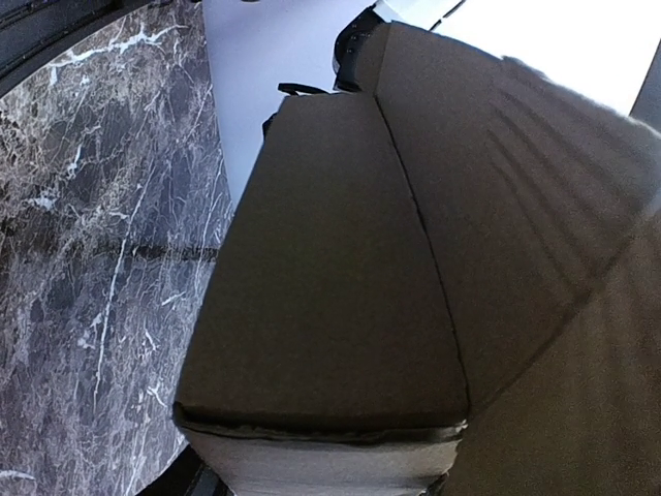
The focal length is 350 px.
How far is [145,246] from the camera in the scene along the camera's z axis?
1.223 feet

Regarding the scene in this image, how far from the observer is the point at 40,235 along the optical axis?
0.650 feet

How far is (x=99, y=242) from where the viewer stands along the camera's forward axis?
0.279m

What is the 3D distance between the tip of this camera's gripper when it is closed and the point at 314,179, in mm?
73

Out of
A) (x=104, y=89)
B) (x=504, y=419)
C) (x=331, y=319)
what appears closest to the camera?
(x=504, y=419)

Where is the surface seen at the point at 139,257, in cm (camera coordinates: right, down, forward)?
(-20.3, 1.0, 36.2)

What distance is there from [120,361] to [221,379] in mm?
334

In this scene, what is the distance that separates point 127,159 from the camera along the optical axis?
31.8 centimetres

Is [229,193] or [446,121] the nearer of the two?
[446,121]

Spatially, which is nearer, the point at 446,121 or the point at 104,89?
the point at 446,121

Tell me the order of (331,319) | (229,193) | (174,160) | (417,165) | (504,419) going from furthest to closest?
(229,193) > (174,160) > (417,165) > (331,319) > (504,419)

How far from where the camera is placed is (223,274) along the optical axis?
0.072m

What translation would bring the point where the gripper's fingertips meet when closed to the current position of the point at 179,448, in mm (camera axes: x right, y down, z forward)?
(-214, 249, 353)

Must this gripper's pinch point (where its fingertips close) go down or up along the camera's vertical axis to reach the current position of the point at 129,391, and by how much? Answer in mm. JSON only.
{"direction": "down", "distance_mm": 103}

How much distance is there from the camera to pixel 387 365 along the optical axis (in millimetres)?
57

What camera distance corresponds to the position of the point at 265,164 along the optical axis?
0.109 m

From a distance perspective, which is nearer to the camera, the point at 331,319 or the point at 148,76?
the point at 331,319

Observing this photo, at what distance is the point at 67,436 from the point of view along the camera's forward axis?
0.689 ft

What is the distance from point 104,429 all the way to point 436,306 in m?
0.345

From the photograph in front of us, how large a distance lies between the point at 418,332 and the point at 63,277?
27.4cm

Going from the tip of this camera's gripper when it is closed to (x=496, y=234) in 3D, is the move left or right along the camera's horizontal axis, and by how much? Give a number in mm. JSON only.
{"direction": "right", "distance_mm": 30}

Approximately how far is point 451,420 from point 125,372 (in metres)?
0.369

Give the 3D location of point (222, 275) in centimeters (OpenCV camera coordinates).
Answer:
(-2.0, 0.5, 7.2)

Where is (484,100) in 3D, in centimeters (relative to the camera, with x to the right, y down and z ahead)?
(3.5, -3.1, 6.5)

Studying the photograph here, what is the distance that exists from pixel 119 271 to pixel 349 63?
29.6 cm

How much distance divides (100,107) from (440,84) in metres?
0.295

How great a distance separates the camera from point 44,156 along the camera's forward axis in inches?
7.68
